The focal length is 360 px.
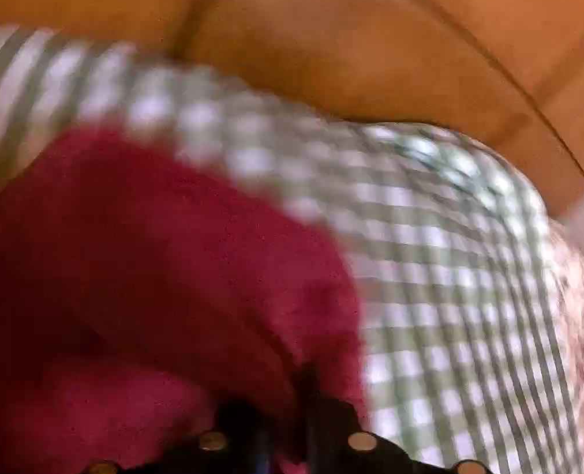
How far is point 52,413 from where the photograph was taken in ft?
0.27

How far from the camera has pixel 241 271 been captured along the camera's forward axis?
13.4 centimetres

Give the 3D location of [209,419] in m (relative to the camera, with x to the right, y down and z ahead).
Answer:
(-0.027, 0.059, 0.102)

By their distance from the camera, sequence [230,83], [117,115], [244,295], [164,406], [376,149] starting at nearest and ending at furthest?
[164,406] < [244,295] < [117,115] < [230,83] < [376,149]

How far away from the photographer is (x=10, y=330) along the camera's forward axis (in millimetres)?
90

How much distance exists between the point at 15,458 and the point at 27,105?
16.9cm

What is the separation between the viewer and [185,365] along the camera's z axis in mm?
108

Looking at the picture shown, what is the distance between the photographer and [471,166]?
12.71 inches

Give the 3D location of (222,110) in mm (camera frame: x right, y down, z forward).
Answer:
(-42, -80, 209)

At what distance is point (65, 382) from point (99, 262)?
0.05 m

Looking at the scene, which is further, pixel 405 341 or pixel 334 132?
pixel 334 132

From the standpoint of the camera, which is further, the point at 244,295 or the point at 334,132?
the point at 334,132

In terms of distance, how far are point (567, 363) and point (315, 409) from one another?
353 mm

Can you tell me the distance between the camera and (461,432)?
163 mm

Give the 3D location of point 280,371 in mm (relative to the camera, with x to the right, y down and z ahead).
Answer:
(-4, 45, 113)

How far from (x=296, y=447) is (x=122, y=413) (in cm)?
5.7

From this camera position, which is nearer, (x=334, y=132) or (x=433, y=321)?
(x=433, y=321)

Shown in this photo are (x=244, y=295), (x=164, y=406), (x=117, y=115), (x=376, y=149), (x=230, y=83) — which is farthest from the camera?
(x=376, y=149)

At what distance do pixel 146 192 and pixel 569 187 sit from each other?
669 mm

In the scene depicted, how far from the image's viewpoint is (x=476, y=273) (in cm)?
25.9

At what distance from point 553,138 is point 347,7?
36.1cm

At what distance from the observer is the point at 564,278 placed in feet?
1.20

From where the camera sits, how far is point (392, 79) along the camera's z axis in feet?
1.12
